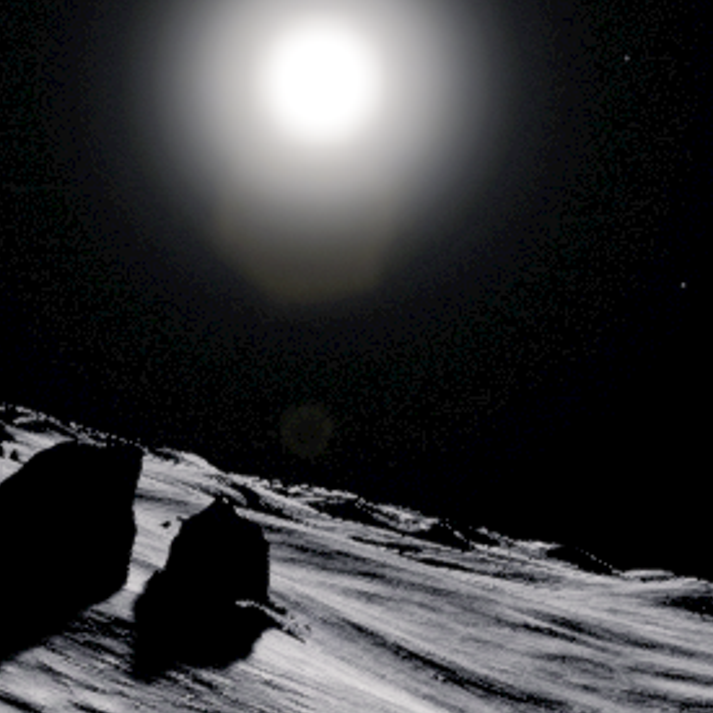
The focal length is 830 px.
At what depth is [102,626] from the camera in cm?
2727

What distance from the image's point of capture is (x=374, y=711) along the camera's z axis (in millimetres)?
30212

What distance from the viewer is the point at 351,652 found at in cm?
5922

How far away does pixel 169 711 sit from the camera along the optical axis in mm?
20778

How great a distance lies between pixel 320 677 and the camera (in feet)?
111

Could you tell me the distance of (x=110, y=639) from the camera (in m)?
26.0

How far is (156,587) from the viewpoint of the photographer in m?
41.1
